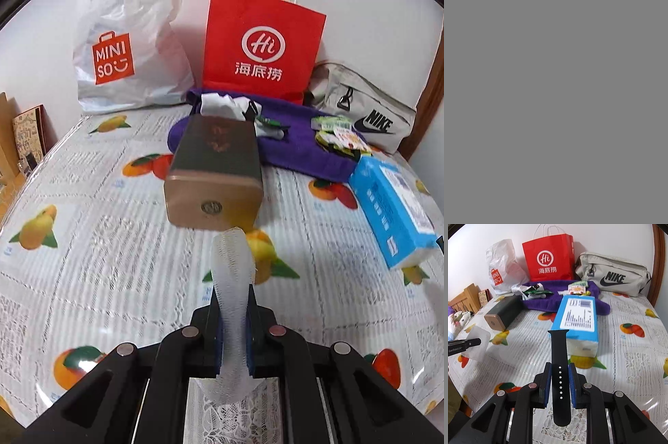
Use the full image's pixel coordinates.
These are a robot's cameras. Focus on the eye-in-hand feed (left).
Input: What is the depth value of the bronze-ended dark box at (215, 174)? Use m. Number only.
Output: 0.156
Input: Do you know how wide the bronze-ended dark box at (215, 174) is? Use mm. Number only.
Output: 74
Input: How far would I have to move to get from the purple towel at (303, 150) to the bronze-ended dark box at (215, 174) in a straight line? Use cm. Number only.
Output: 16.1
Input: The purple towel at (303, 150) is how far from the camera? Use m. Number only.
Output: 0.253
